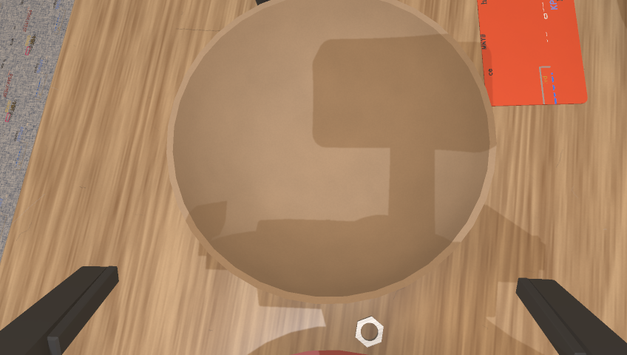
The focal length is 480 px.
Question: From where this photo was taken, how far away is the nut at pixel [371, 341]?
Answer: Approximately 0.234 m

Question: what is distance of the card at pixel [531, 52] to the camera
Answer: Approximately 0.267 m

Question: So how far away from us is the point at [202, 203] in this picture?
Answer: Approximately 0.228 m

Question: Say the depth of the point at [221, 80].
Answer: Approximately 0.245 m

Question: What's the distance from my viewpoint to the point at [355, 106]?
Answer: Approximately 0.264 m

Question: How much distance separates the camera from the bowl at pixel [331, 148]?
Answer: Approximately 0.259 m

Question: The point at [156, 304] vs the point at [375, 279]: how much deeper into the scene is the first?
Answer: Approximately 0.037 m

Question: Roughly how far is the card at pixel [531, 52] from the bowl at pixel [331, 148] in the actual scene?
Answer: Approximately 0.125 m

